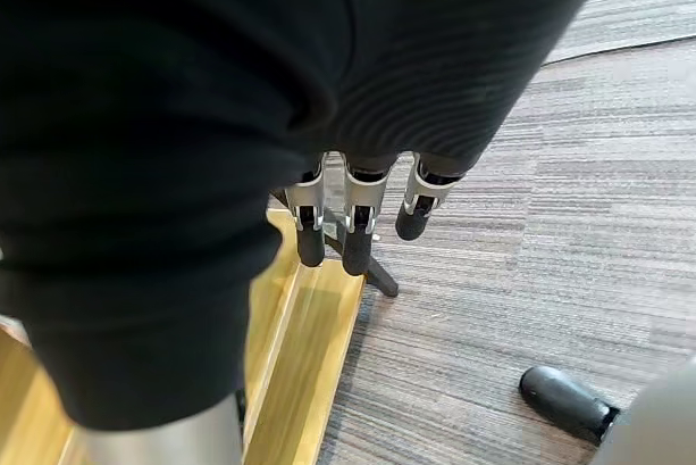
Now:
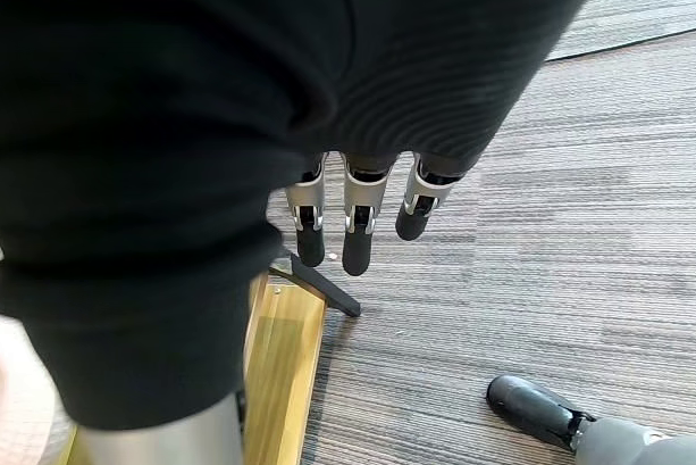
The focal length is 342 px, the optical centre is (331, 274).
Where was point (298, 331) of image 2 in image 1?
[335, 303]
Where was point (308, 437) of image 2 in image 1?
[335, 407]
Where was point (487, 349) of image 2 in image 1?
[525, 339]
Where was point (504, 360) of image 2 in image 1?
[542, 352]
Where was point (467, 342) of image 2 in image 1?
[504, 331]
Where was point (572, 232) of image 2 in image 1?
[630, 226]
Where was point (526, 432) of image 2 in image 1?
[557, 425]
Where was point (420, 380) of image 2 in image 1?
[452, 363]
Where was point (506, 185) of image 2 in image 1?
[563, 174]
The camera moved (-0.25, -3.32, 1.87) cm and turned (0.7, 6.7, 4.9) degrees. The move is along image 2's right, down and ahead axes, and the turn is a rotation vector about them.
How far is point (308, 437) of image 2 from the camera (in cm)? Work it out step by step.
Same point in image 1: (335, 407)
Lens distortion: small
Corrected for the turn = (335, 407) rotated by (-0.7, -6.7, -4.9) degrees = (307, 413)
Shift in y = 413 - 437 = -24 px
Pixels from centre = 413 - 274 = 139 px
Depth = (focal length × move down - pixels from centre × move ahead) / shift = (342 × (-3.32) - 139 × 1.87) / (-24) = (-1135.44 - 259.93) / (-24) = -1395.37 / (-24) = 58.1 cm
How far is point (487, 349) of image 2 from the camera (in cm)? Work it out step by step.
Same point in image 1: (525, 339)
Lens distortion: small
Corrected for the turn = (525, 339) rotated by (-0.7, -6.7, -4.9) degrees = (480, 325)
Shift in y = 325 - 349 = -24 px
Pixels from centre = 325 - 274 = 51 px
Depth = (focal length × move down - pixels from centre × move ahead) / shift = (342 × (-3.32) - 51 × 1.87) / (-24) = (-1135.44 - 95.37) / (-24) = -1230.81 / (-24) = 51.3 cm
